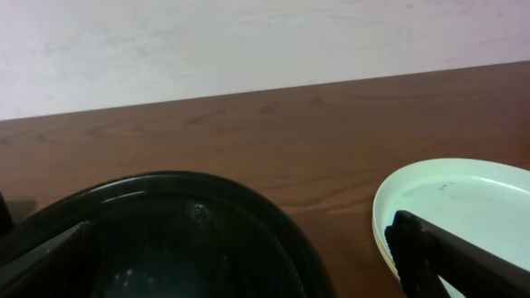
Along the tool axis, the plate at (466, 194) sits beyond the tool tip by 17 cm.
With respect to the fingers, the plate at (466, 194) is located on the right.
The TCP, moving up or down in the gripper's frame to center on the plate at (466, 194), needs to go 11 cm down.
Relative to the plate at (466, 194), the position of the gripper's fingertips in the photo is lower.
